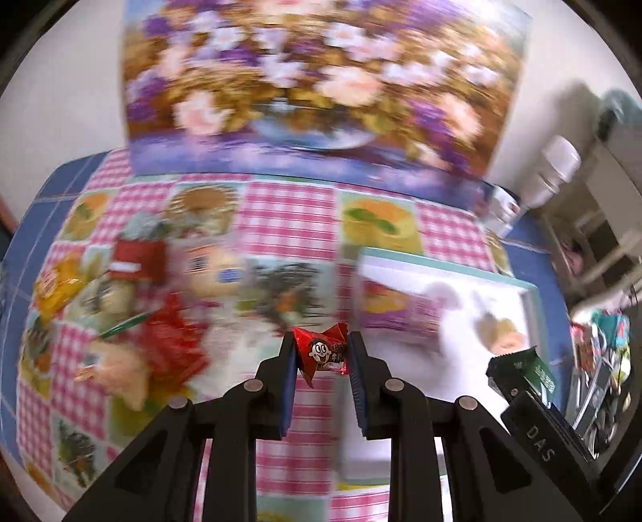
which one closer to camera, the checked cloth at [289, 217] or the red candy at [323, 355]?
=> the red candy
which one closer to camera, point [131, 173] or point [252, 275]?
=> point [252, 275]
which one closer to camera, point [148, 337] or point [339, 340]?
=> point [339, 340]
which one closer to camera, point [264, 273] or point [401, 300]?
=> point [401, 300]
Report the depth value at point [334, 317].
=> approx. 0.245m
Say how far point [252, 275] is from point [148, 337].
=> approx. 0.126m
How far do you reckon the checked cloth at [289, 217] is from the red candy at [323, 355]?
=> approx. 0.222m
